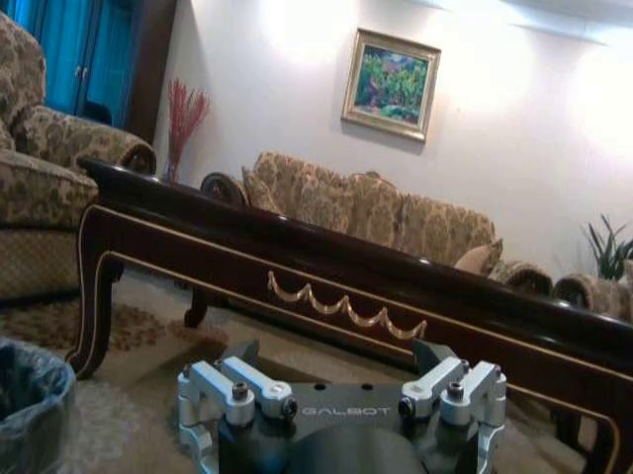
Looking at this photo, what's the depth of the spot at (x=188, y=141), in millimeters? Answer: 3079mm
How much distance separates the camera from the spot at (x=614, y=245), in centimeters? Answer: 248.8cm
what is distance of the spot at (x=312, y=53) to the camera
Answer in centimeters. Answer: 300.6cm
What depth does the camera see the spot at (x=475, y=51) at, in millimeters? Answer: 2855mm
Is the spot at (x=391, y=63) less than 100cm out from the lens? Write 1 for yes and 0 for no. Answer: 0
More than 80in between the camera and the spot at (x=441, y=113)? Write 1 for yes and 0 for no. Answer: 1
